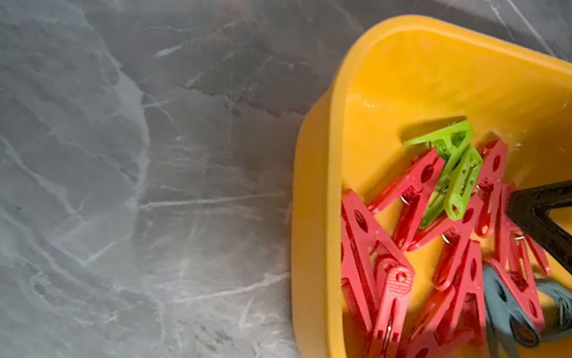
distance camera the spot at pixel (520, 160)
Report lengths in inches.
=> roughly 11.5 in
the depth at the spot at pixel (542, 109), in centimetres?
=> roughly 26.5 cm
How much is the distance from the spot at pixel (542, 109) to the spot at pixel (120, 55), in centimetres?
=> roughly 22.2 cm
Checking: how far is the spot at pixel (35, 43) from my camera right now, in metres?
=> roughly 0.208 m
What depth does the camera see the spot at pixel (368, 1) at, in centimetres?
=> roughly 27.1 cm
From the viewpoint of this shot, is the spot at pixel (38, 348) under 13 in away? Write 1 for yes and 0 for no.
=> 1
